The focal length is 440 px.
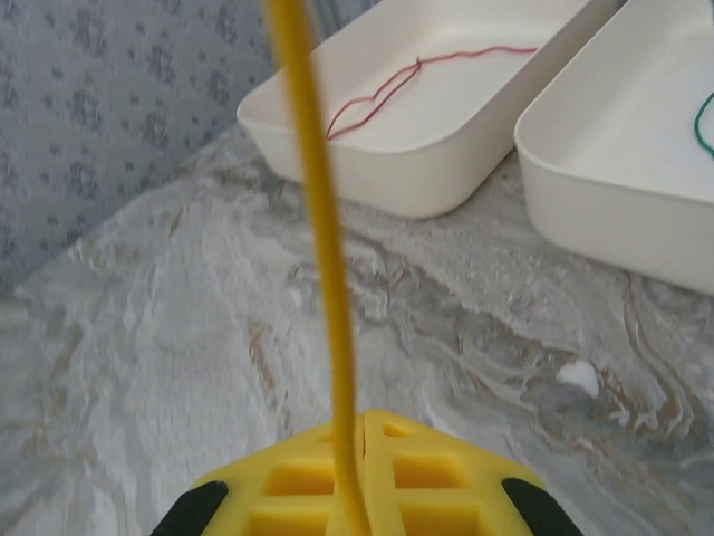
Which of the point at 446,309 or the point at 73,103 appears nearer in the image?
the point at 446,309

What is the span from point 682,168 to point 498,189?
12.6 cm

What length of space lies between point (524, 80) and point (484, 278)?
155 millimetres

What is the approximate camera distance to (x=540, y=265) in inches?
11.46

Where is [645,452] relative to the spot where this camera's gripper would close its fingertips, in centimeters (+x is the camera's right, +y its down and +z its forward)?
(13.3, 5.1, 10.8)

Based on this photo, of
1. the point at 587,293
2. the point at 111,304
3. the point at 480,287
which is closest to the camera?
the point at 587,293

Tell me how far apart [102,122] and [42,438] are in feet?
1.297

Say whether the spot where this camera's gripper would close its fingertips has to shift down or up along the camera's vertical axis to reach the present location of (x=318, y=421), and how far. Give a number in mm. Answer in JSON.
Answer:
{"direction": "down", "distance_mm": 57}

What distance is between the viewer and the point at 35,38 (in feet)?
1.552

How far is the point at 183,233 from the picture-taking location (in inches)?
17.66

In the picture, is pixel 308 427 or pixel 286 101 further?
pixel 286 101

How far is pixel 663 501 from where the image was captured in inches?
7.37

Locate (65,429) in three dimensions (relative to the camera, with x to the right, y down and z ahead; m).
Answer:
(-0.215, 0.118, 0.316)

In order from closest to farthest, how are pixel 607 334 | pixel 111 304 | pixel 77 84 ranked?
pixel 607 334
pixel 111 304
pixel 77 84

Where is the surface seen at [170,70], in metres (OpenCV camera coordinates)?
(-0.255, -0.267, 0.585)

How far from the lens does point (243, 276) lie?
374mm

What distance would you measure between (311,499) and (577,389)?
21.3cm

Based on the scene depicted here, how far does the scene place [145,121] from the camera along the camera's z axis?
583 mm

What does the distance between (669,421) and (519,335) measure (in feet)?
0.271

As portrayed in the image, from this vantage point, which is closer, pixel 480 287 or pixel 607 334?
pixel 607 334

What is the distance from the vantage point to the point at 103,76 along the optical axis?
530mm

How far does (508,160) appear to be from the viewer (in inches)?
14.77

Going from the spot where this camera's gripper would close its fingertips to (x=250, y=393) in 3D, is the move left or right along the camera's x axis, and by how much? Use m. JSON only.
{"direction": "left", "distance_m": 0.073}

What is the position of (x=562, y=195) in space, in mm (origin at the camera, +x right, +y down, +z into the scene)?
(116, -41, 246)

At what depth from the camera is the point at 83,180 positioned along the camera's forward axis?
1.803ft

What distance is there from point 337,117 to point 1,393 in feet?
1.364

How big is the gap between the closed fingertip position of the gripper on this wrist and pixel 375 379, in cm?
17.9
